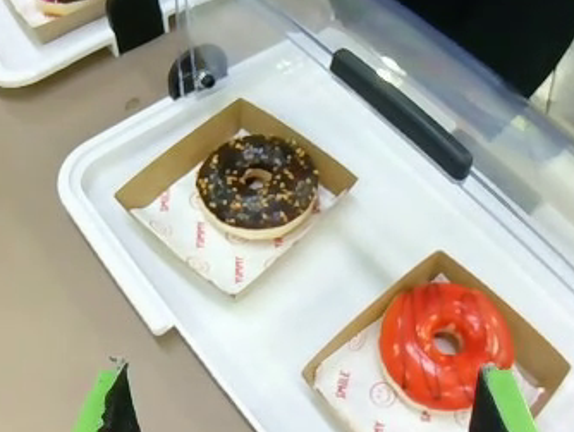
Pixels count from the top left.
the chocolate donut at (258, 181) breadth - 3.6 inches
sensor-to-red glazed donut at (456, 314) distance - 16.1 inches
point-to-point distance the red glazed donut at (456, 314)–the chocolate donut at (258, 181) - 7.1 inches
